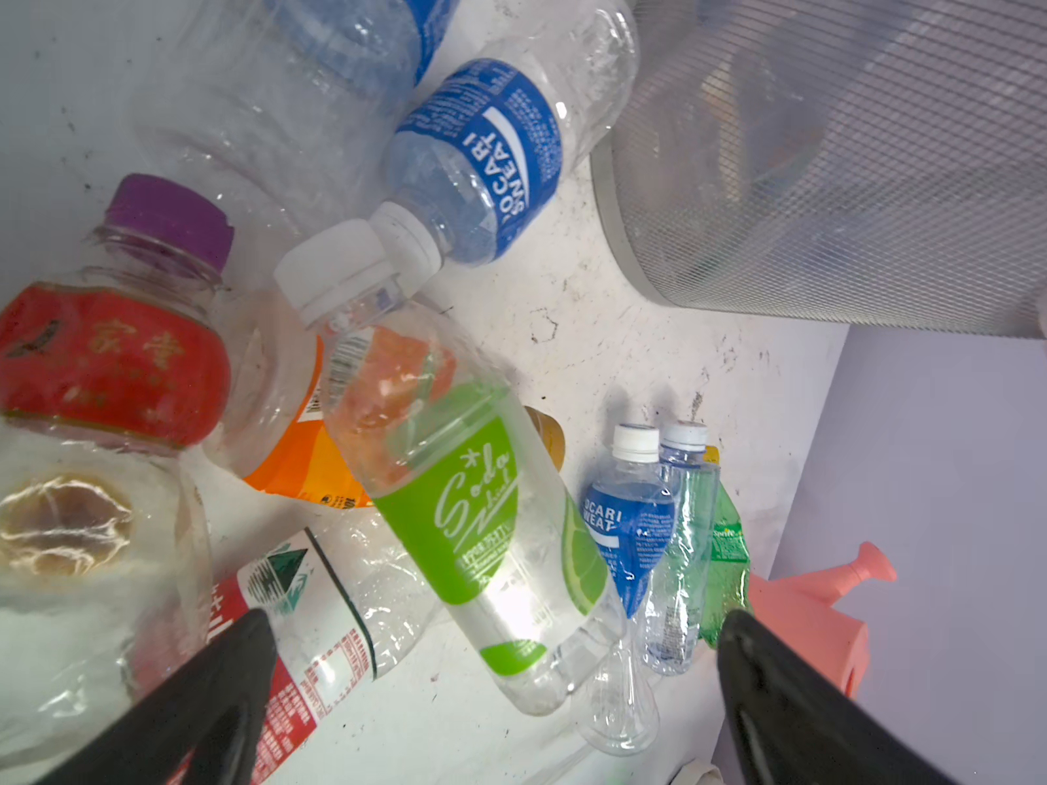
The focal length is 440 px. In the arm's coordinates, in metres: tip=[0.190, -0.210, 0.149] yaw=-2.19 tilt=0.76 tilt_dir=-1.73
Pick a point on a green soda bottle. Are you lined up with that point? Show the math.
Green soda bottle: pixel (481, 502)
Where the gripper would land if lowered straight down: (322, 493)
Offset right in the picture: about 0.022 m
Offset up in the picture: about 0.013 m (measured in the arm's xy plane; from this camera angle, the point appears below the landing spot)
Picture right, in the arm's axes = (cos(yaw), sin(yaw)) = (cos(-2.19), sin(-2.19)) = (-0.580, -0.814)
Picture up, in the arm's axes = (-sin(yaw), cos(yaw)) = (0.814, -0.580)
Move = offset right * picture right + offset up * picture up = 0.022 * (-0.580, -0.814) + 0.013 * (0.814, -0.580) = (-0.002, -0.025) m
Goal = tip + move = (0.190, -0.210) + (-0.002, -0.025) = (0.188, -0.235) m
Length of the move = sqrt((-0.002)^2 + (-0.025)^2) = 0.025 m
Lined up (within 0.02 m)? 0.025 >= 0.02, so no
